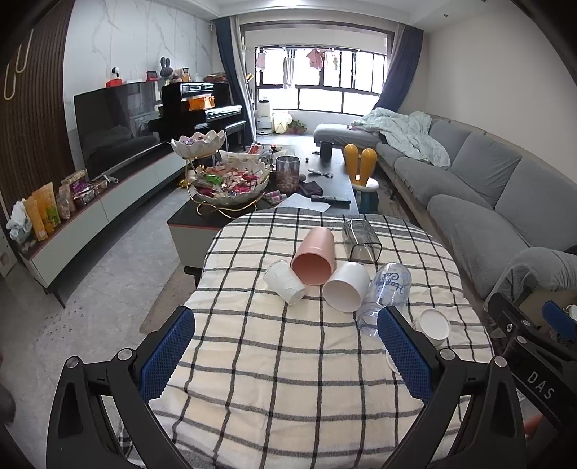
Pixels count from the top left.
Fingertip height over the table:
7.7 inches
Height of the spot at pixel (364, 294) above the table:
1.8 inches
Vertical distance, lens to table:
12.0 inches
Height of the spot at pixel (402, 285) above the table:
2.5 inches
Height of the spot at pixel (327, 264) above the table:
1.8 inches
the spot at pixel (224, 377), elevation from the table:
0.0 inches
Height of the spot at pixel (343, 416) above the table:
0.0 inches
